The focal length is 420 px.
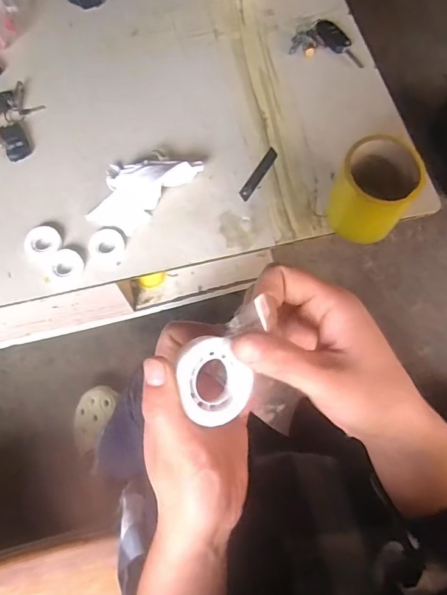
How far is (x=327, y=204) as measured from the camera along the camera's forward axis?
58.4 cm

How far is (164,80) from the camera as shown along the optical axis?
0.679 metres

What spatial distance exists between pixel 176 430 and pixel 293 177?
47.7 centimetres

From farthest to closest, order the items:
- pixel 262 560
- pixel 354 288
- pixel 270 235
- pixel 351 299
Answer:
pixel 354 288 → pixel 270 235 → pixel 262 560 → pixel 351 299

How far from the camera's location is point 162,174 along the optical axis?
58.6cm

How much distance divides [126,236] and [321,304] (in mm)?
408

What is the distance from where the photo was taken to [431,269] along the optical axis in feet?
3.232

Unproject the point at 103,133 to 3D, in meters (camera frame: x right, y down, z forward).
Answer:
(-0.184, -0.253, 0.650)

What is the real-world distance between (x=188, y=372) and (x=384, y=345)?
0.374 ft

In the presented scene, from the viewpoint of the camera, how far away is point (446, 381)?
0.897 metres

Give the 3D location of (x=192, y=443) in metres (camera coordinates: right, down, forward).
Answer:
(-0.017, 0.078, 0.225)

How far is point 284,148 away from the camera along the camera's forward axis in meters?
0.628

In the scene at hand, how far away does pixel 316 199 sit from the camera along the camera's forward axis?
23.36 inches

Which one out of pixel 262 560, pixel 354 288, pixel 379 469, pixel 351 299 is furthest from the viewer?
pixel 354 288

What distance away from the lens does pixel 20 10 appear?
0.717 m

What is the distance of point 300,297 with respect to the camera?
24.6 centimetres

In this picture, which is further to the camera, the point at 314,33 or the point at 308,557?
the point at 314,33

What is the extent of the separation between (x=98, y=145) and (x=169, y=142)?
0.109 meters

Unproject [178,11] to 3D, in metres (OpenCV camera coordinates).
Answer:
(-0.077, -0.489, 0.722)

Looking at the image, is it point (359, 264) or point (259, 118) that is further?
point (359, 264)

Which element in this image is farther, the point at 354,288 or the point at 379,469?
the point at 354,288

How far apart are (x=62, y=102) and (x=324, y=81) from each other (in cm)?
41.5

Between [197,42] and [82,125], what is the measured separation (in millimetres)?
239
